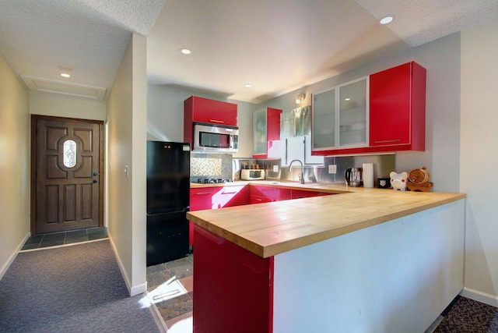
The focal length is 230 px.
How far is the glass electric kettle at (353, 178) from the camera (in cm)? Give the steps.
Edges: (353, 167), (353, 186)
True size ≈ 23.2 cm
Size in pixels = 186 - 167 = 19 px
Distance from the camera = focal length · true size / size in pixels = 230 · 23.2 / 19 = 280.8 cm
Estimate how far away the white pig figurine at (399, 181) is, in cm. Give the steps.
Edges: (403, 171), (403, 190)
True size ≈ 19.0 cm
Size in pixels = 190 - 171 = 19 px
Distance from the camera = focal length · true size / size in pixels = 230 · 19.0 / 19 = 230.0 cm
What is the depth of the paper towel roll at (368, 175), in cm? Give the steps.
Edges: (367, 163), (368, 187)
True size ≈ 28.1 cm
Size in pixels = √((368 - 367)² + (187 - 163)²) = 24 px
Distance from the camera = focal length · true size / size in pixels = 230 · 28.1 / 24 = 269.3 cm
